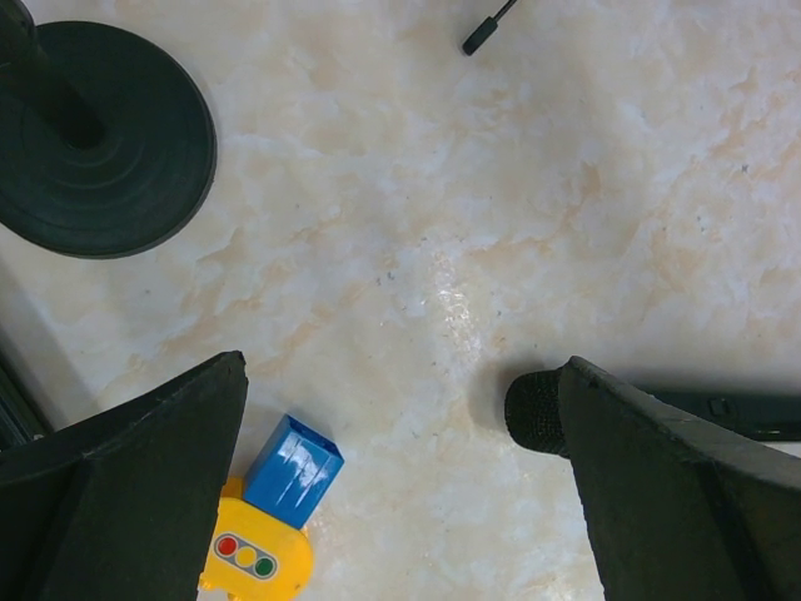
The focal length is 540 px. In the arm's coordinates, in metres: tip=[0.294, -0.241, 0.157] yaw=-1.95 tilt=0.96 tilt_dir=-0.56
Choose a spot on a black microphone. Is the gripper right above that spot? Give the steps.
Black microphone: at (759, 416)
Spot straight below the gripper: (330, 354)
Offset right in the image: about 0.247 m
Offset up in the image: about -0.037 m
Image right, in the arm's axes = (cos(yaw), sin(yaw)) = (cos(-1.95), sin(-1.95)) = (-0.370, -0.929)
Image up, in the arm's axes = (-sin(yaw), cos(yaw)) = (0.929, -0.370)
Move = offset right * image right + offset up * image up = 0.247 * (-0.370, -0.929) + (-0.037) * (0.929, -0.370) = (-0.126, -0.216) m
Goal = tip + move = (0.294, -0.241) + (-0.126, -0.216) = (0.168, -0.457) m
Length of the move = sqrt((-0.126)^2 + (-0.216)^2) = 0.250 m
Lined up (within 0.02 m)? 0.250 >= 0.02, so no
